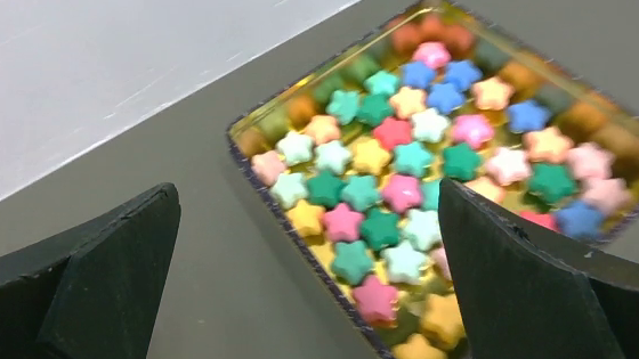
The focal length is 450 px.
Input: Robot, how far are your fingertips from the gold tray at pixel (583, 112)? [m]
Output: 0.187
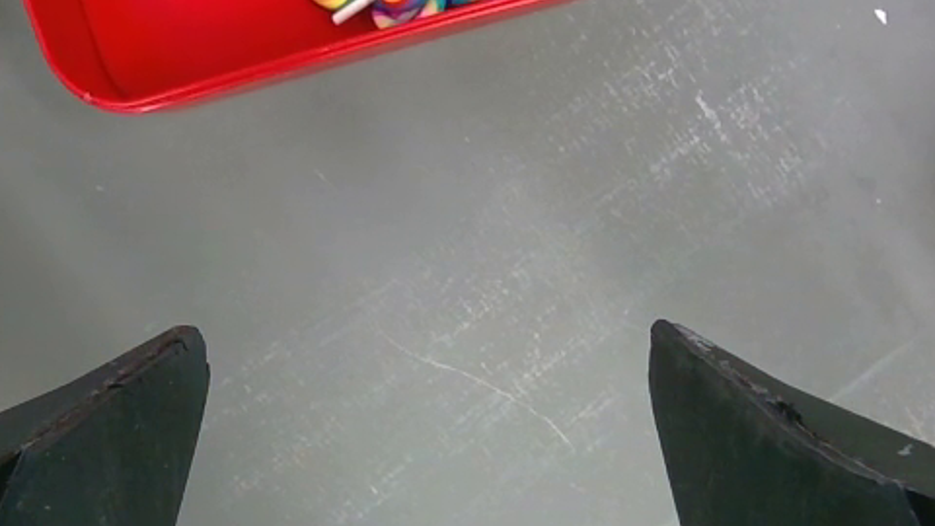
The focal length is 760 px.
Input: Robot, how far are your fingertips from the red tray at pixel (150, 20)? [m]
Output: 0.168
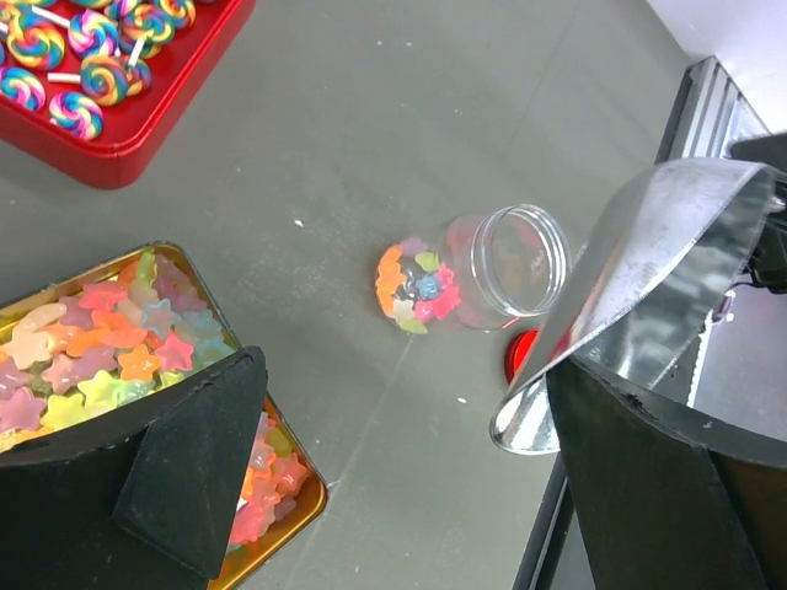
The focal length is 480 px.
Input: Robot, how far are your fingertips from the shiny metal scoop? [m]
Output: 0.082
